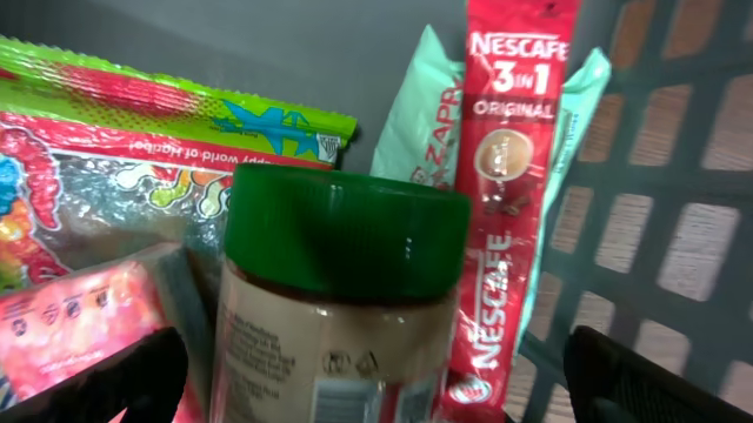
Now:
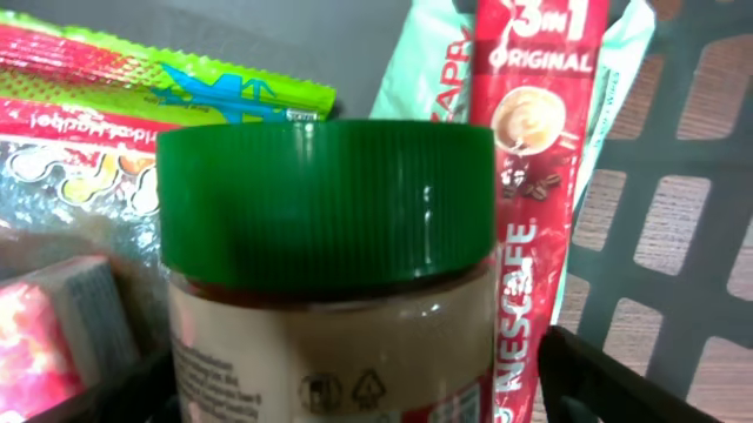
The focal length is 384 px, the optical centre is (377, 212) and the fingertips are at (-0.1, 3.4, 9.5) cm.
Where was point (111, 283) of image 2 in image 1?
[186, 264]
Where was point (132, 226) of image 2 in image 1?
[199, 226]
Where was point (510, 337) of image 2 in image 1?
[489, 324]
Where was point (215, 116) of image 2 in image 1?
[262, 141]
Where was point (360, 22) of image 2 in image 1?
[373, 63]
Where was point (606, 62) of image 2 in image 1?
[567, 107]
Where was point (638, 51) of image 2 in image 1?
[597, 97]
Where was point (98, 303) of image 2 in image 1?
[178, 278]
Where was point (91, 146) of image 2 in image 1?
[171, 164]
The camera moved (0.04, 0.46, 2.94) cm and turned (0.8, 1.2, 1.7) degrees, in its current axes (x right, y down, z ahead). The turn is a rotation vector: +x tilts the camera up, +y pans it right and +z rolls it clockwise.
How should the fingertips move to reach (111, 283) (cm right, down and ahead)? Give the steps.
In image 1: (186, 264)
Lens distortion: small
Corrected for the turn = (186, 264) rotated by (-0.8, -1.2, -1.7) degrees = (177, 276)
Shift in x = 177 - 111 = 66 px
Pixels from centre = 177 - 377 = -200 px
Depth = (focal length * move right - pixels from centre * move ahead) / shift = (384 * 0.04 - (-200) * 2.94) / 66 = (15.36 - (-588)) / 66 = 603.36 / 66 = 9.1 cm
Right of the camera = (x - centre x) * depth / focal length = (111 - 377) * 9.1 / 384 = -6.3 cm
Down from the camera = (y - centre y) * depth / focal length = (283 - 212) * 9.1 / 384 = 1.7 cm
From the fingertips = (right, down, depth) - fingertips = (-6.3, 1.7, 9.1) - (-0.1, 3.4, 9.5) = (-6.2, -1.7, -0.4) cm
If I closed now, would that point be between the fingertips? no
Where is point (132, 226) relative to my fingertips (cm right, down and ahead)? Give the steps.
In image 1: (199, 226)
Lens distortion: small
Corrected for the turn = (199, 226) rotated by (-0.8, -1.2, -1.7) degrees = (190, 237)
Shift in x = 190 - 132 = 58 px
Pixels from centre = 190 - 377 = -187 px
Depth = (focal length * move right - pixels from centre * move ahead) / shift = (384 * 0.04 - (-187) * 2.94) / 58 = (15.36 - (-549.78)) / 58 = 565.14 / 58 = 9.7 cm
Right of the camera = (x - centre x) * depth / focal length = (132 - 377) * 9.7 / 384 = -6.2 cm
Down from the camera = (y - centre y) * depth / focal length = (226 - 212) * 9.7 / 384 = 0.4 cm
From the fingertips = (right, down, depth) - fingertips = (-6.2, 0.4, 9.7) - (-0.1, 3.4, 9.5) = (-6.1, -3.0, 0.2) cm
If I closed now, would that point be between the fingertips? no
